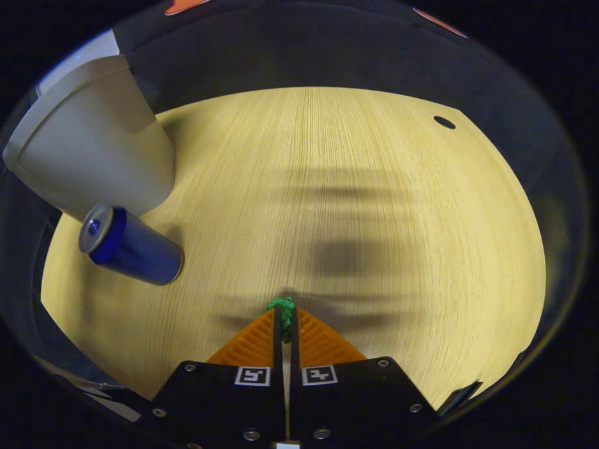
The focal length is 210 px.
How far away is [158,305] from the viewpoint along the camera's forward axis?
184mm

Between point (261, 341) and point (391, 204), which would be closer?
point (261, 341)

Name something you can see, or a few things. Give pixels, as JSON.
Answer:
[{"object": "small green crumpled wad", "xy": [284, 310]}, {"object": "blue pop can", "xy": [131, 245]}]

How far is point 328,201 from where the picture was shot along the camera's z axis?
0.768 feet

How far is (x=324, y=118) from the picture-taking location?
328 millimetres

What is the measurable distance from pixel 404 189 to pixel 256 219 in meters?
0.188

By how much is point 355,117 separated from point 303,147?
0.483 feet

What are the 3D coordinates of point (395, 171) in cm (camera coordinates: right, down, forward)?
(13.2, -8.0, 25.1)

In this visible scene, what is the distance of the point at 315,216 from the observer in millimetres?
225

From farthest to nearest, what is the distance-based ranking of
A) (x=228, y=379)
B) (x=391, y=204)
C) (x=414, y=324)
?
1. (x=391, y=204)
2. (x=414, y=324)
3. (x=228, y=379)

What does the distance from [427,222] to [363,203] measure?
84mm

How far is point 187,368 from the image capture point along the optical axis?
0.064 meters

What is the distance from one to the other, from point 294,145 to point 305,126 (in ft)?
0.209

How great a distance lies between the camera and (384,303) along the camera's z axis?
176 millimetres

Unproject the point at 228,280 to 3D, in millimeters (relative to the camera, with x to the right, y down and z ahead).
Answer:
(-73, 66, 196)

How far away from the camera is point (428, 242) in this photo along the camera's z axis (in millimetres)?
201

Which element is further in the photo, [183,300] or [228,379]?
[183,300]

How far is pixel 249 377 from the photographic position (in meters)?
0.067
